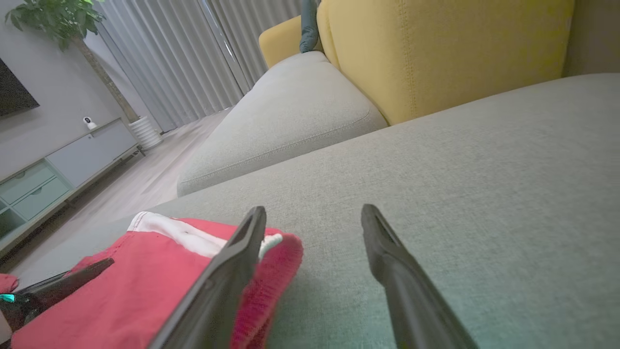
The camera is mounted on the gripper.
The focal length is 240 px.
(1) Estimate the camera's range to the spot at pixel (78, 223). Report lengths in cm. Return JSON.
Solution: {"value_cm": 171.0}
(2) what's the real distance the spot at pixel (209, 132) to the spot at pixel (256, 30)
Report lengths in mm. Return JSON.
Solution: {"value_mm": 1572}
